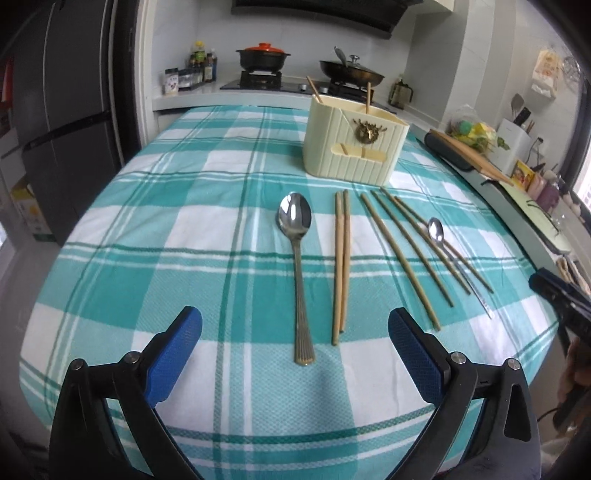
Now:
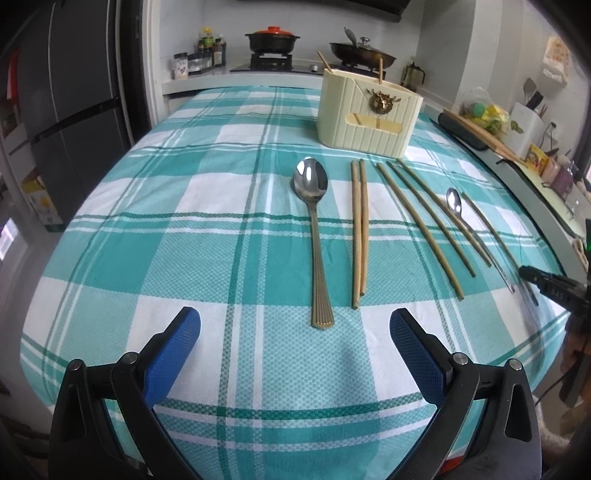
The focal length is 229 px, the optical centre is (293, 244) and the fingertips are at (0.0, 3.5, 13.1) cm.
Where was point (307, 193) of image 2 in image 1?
[291, 230]
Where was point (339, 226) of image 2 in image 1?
[322, 264]
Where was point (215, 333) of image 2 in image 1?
[207, 368]
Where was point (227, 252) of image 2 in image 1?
[215, 291]
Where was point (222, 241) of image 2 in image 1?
[210, 279]
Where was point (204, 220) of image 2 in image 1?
[193, 257]
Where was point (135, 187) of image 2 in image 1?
[125, 217]
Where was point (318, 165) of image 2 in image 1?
[302, 200]
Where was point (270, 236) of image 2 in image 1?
[256, 275]
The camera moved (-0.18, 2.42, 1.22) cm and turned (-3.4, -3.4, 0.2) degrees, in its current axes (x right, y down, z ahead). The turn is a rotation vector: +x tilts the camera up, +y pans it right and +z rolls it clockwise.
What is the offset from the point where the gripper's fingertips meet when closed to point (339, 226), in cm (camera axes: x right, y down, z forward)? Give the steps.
In image 1: (322, 264)
Lens distortion: small
Without the rotation = (322, 264) rotated by (3.4, 3.4, -0.2) degrees = (336, 250)
Parallax in y = 250 - 226 = 24 px
Pixels from centre = 250 - 244 = 6 px
Depth = (focal length * move down - pixels from centre * move ahead) / parallax = (229 * 2.42 - 6 * 1.22) / 24 = (554.18 - 7.32) / 24 = 546.86 / 24 = 22.8 cm
Right of the camera = (x - centre x) * depth / focal length = (339 - 293) * 22.8 / 229 = 4.6 cm
Down from the camera = (y - centre y) * depth / focal length = (226 - 244) * 22.8 / 229 = -1.8 cm
From the fingertips = (right, down, depth) - fingertips = (4.6, -1.8, 22.8) - (0.0, 3.5, 13.1) = (4.6, -5.3, 9.7) cm
Between the fingers? no
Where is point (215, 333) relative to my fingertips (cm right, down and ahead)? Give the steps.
In image 1: (207, 368)
Lens distortion: too large to triangulate
Estimated depth ≈ 14.2 cm
Right of the camera ≈ -5.4 cm
Down from the camera ≈ 6.1 cm
From the fingertips = (right, down, depth) - fingertips = (-5.4, 6.1, 14.2) - (0.0, 3.5, 13.1) = (-5.4, 2.6, 1.1) cm
Between the fingers? no
